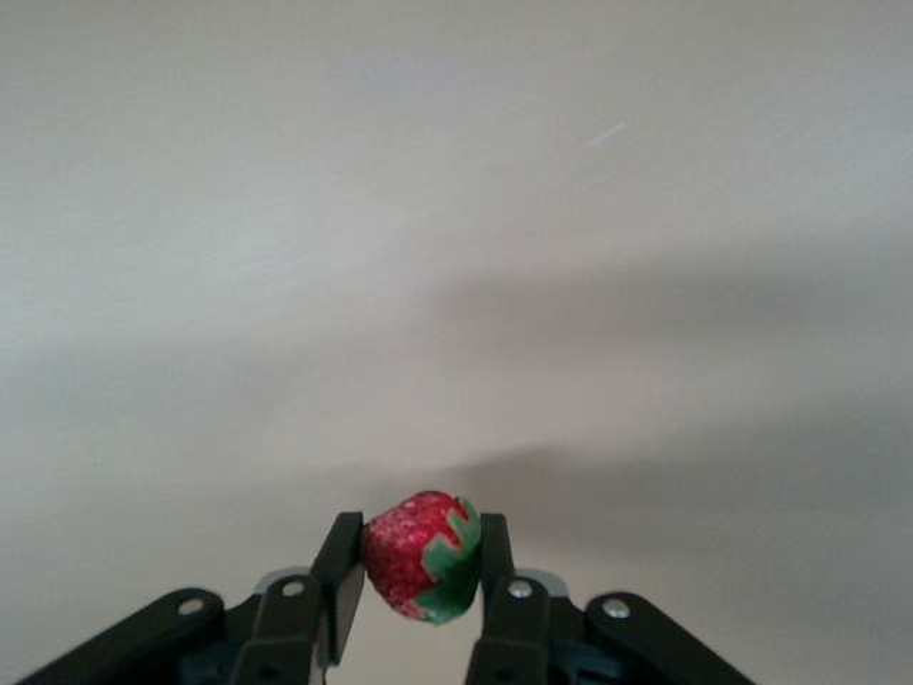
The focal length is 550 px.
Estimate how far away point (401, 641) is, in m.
0.22
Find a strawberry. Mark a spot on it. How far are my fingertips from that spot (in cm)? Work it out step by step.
Where the fingertips would meet: at (423, 545), depth ≈ 16.4 cm
Strawberry: at (420, 548), depth ≈ 13.2 cm
Forward = object depth − fingertip depth = 13.2 − 16.4 = -3.2 cm
Right of the fingertips ≈ 0.1 cm
Down from the fingertips ≈ -1.1 cm
Total distance = √(forward² + right² + down²) = √((-3.2)² + 0.1² + (-1.1)²) = 3.4 cm
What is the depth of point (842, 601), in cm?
19.4
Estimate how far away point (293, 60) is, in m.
0.19
